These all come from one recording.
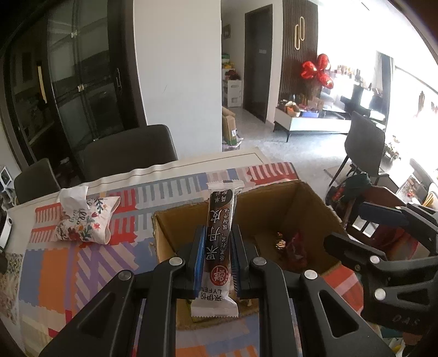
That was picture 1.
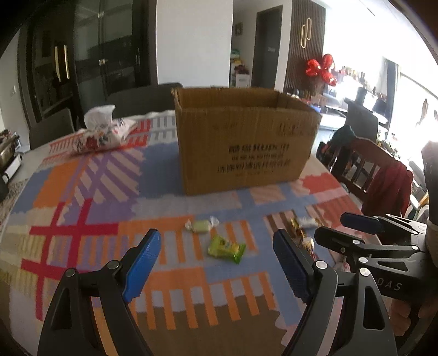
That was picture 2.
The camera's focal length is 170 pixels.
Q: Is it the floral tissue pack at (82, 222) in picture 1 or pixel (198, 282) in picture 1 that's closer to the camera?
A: pixel (198, 282) in picture 1
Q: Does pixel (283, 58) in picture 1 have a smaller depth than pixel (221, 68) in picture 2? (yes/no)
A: no
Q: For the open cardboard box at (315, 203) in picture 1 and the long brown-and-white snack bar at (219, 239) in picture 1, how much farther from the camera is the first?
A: approx. 11.8 cm
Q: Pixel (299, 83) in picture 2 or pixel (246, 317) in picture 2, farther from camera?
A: pixel (299, 83) in picture 2
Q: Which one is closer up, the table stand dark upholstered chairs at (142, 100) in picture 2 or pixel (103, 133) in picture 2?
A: pixel (103, 133) in picture 2
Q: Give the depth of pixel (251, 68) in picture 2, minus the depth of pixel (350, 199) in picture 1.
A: 237.2 cm
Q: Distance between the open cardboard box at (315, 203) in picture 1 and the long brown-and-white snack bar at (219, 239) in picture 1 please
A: approx. 19.1 cm
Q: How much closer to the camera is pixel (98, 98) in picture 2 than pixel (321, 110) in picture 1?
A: 91.1 cm
